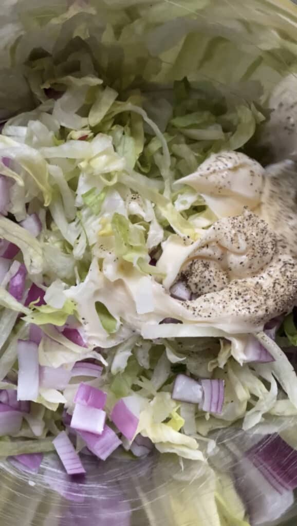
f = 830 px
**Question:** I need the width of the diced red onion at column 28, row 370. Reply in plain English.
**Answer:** The width across the diced red onion at column 28, row 370 works out to 7 millimetres.

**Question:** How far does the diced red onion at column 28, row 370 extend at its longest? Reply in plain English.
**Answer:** The length of the diced red onion at column 28, row 370 is about 19 millimetres.

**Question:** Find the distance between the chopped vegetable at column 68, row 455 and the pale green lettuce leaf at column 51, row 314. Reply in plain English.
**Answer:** The actual distance between the chopped vegetable at column 68, row 455 and the pale green lettuce leaf at column 51, row 314 is close to 50 millimetres.

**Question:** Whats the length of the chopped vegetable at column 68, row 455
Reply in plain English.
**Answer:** Judging from the image, the chopped vegetable at column 68, row 455 is about 15 millimetres long.

